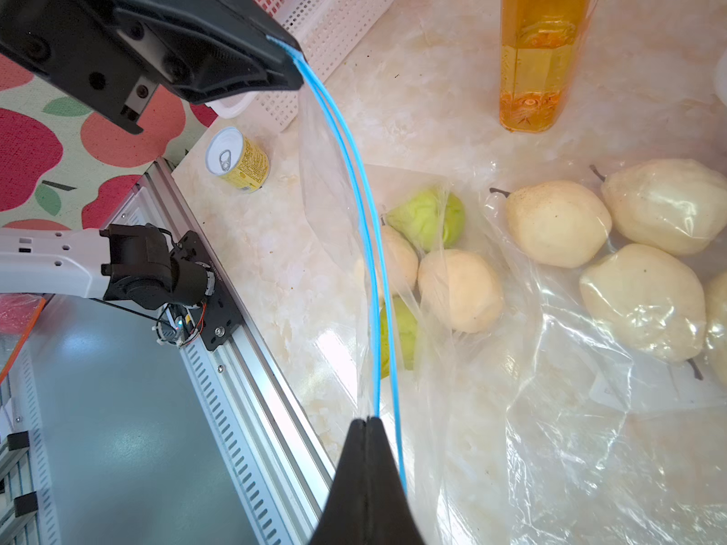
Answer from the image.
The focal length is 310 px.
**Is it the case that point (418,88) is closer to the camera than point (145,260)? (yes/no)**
No

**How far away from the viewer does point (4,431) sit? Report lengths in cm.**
~60.9 cm

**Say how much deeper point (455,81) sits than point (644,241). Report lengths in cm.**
~15.1 cm

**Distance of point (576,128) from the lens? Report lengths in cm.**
~33.7 cm

